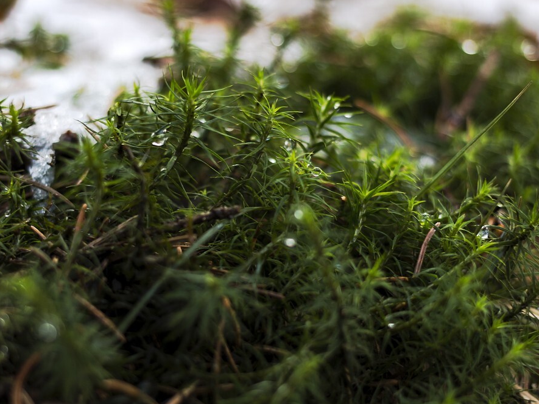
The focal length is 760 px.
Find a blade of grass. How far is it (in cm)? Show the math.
Pixel: (469, 145)
Edge pixels: (415, 196), (531, 84)
Size in the image = √((531 − 415)² + (196 − 84)²) = 161 px
Real size ≈ 4.8 cm
Distance from the camera = focal length × real size ÷ size in the image = 760 × 4.8 ÷ 161 = 22.7 cm
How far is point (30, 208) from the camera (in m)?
0.21
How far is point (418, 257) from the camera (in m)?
0.21
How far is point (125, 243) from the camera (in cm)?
19.5
